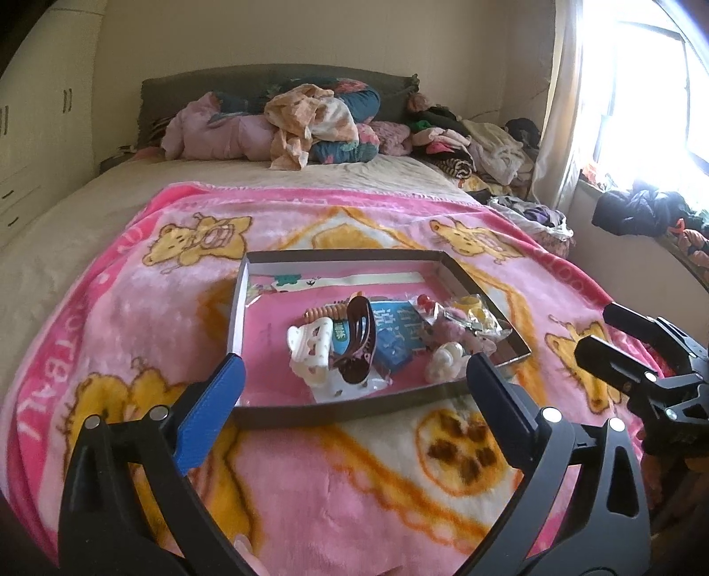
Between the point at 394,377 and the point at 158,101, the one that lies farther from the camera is the point at 158,101.
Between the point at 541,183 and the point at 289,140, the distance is 165.3 centimeters.
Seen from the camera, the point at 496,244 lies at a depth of 57.7 centimeters.
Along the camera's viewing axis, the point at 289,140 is 101.1 centimeters out.
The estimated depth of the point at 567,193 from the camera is 137.2 centimeters.
